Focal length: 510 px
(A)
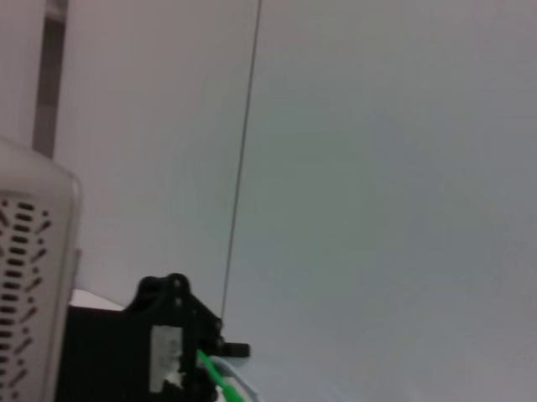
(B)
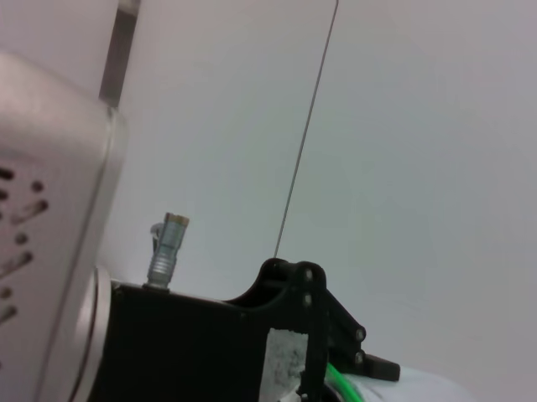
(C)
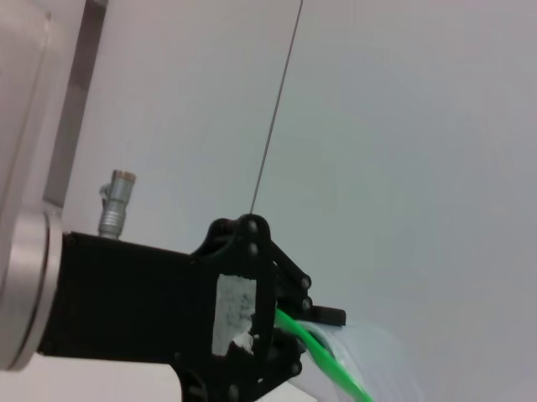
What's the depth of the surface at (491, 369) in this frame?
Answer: 0.40 metres.
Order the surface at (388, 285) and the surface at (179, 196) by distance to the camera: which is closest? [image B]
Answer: The surface at (388, 285).
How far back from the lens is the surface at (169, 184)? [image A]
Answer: 0.66 metres.
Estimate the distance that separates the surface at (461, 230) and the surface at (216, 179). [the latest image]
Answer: 0.31 metres.
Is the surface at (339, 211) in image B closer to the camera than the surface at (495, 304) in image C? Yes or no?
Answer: No.
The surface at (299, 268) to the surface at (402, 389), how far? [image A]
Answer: 0.15 metres.
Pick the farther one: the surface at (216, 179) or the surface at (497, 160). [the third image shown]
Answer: The surface at (216, 179).
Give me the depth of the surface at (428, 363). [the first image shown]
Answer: 0.44 metres.
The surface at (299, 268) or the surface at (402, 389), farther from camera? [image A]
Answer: The surface at (299, 268).
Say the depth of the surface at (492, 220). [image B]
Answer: 0.42 metres.
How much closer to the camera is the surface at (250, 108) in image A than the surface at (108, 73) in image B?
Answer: 0.24 metres.
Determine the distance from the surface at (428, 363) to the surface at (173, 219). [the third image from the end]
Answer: 0.36 metres.
